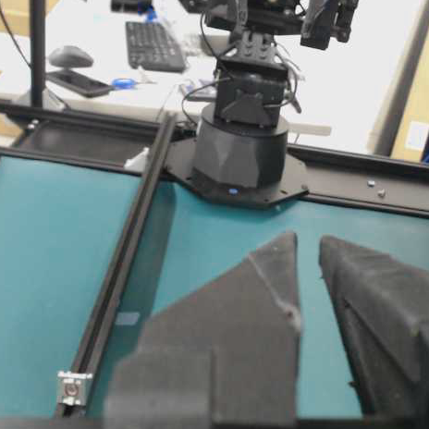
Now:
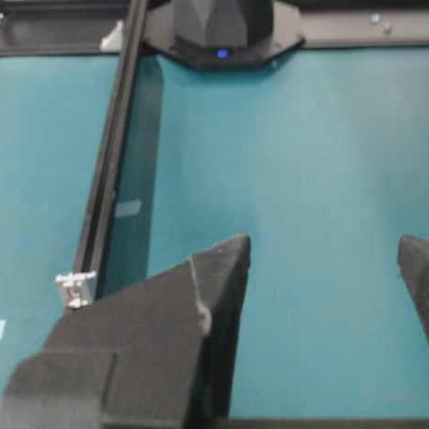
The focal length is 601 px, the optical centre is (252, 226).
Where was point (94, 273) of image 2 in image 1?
[91, 375]
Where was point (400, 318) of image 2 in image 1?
out of view
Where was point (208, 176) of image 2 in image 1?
hidden
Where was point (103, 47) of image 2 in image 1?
[126, 167]
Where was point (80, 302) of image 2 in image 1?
[74, 401]
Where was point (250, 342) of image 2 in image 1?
out of view
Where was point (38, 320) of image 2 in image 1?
[25, 412]
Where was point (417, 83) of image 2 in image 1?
[404, 247]
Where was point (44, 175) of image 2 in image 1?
[54, 274]
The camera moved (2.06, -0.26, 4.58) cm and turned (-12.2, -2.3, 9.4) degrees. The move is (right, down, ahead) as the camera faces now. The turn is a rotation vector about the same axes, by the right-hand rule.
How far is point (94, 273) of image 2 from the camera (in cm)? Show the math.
Match in image 1: (91, 375)
Lens distortion: small
Without the rotation = (91, 375) rotated by (12.2, 2.3, -9.4) degrees = (136, 265)
Disparity in x = 136 - 94 = 42 px
Pixels from centre = 136 - 252 = -116 px
Depth = (focal length · move right - pixels from centre · move ahead) / disparity = (601 · 2.06 - (-116) · 4.58) / 42 = (1238.06 - (-531.28)) / 42 = 1769.34 / 42 = 42.1 cm
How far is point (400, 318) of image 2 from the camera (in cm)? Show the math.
Match in image 1: out of view, so can't triangulate
Depth ≈ 44.6 cm
